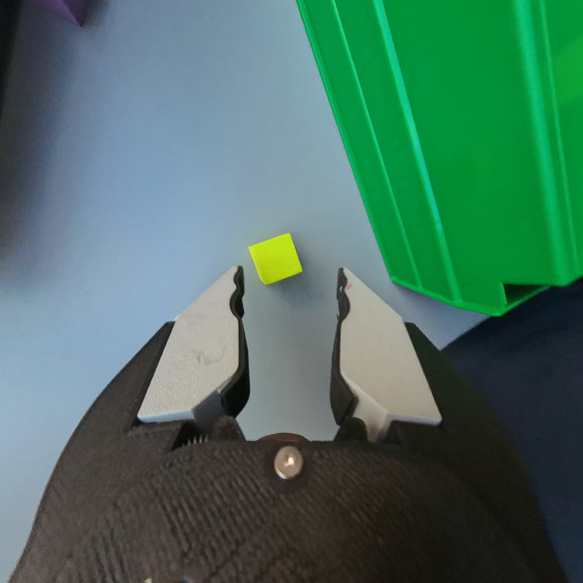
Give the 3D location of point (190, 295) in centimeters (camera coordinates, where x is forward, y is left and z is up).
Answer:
(16.8, 6.9, -0.3)

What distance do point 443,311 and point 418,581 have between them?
21.5 cm

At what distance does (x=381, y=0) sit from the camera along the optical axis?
0.114 meters

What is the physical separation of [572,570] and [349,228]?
0.226m

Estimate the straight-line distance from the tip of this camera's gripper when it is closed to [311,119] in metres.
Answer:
0.105

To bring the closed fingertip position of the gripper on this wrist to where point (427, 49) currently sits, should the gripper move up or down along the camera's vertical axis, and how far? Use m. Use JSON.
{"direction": "up", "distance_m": 0.090}

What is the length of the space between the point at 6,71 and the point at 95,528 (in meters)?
0.211

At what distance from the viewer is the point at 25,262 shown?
5.65 inches

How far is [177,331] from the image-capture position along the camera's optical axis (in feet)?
0.286

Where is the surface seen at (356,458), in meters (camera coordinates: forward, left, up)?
(0.051, -0.013, -0.034)

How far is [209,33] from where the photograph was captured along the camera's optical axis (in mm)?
146

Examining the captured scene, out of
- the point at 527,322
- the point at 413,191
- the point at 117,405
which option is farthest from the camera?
the point at 527,322

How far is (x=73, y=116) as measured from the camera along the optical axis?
138 mm

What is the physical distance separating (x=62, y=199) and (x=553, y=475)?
1.103 ft

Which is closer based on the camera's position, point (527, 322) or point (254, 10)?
point (254, 10)

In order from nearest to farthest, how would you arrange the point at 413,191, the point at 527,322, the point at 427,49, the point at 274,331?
the point at 427,49 < the point at 413,191 < the point at 274,331 < the point at 527,322

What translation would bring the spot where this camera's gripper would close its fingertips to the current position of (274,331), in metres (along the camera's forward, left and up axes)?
(0.034, 0.013, -0.045)

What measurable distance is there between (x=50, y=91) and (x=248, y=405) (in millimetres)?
228

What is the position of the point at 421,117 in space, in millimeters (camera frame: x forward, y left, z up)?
(122, -65, 87)

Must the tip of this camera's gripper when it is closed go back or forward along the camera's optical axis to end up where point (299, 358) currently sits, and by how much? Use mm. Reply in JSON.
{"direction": "forward", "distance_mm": 42}

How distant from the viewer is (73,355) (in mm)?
158

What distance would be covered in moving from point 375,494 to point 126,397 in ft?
0.209

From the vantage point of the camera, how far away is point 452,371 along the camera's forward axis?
0.240 ft

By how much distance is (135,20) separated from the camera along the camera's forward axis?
0.449 ft

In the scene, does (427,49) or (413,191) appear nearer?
(427,49)

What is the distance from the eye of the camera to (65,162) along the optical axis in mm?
140
